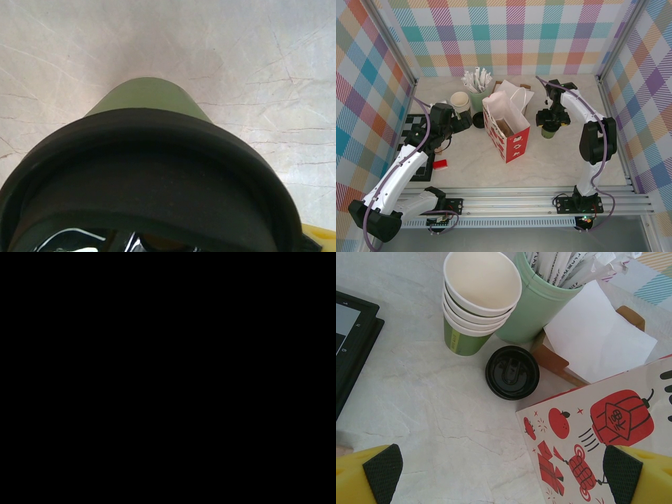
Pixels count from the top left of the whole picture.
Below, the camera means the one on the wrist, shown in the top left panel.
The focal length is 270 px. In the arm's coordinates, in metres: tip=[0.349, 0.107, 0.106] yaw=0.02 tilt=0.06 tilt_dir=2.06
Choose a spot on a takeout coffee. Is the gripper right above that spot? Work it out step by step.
Takeout coffee: at (146, 177)
Where the gripper would land: (143, 133)
Offset right in the image ≈ 0.003 m
Offset up in the image ≈ 0.037 m (measured in the arm's xy plane; from this camera angle, the point appears below the landing spot)
Image right, in the arm's axes = (cos(yaw), sin(yaw)) = (cos(0.02), sin(0.02)) = (1.000, 0.020)
Image up, in the arm's axes = (-sin(yaw), cos(yaw)) = (-0.020, 1.000)
Move = offset right * image right + offset up * image up = 0.003 * (1.000, 0.020) + 0.037 * (-0.020, 1.000) = (0.002, 0.037) m
New position = tip + move = (0.349, 0.107) + (0.002, 0.037) = (0.351, 0.144) m
Length of the move = sqrt(0.002^2 + 0.037^2) = 0.037 m
Lined up (within 0.02 m)? 0.037 >= 0.02, so no
